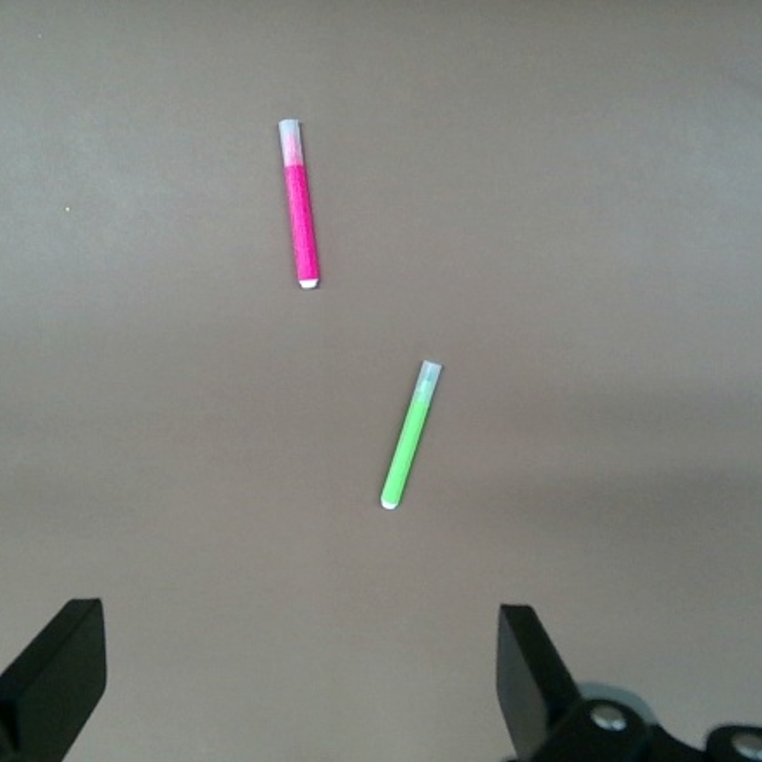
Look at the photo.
forward reach from the gripper tips to the green pen located at x=430, y=369: 40.2cm.
required lateral move for the green pen located at x=430, y=369: Right.
Cam-frame TCP up/down to face the green pen located at x=430, y=369: Up.
the pink pen located at x=288, y=127 position wrt fingertips: Left by 3.6cm, up by 21.3cm, forward by 39.3cm.
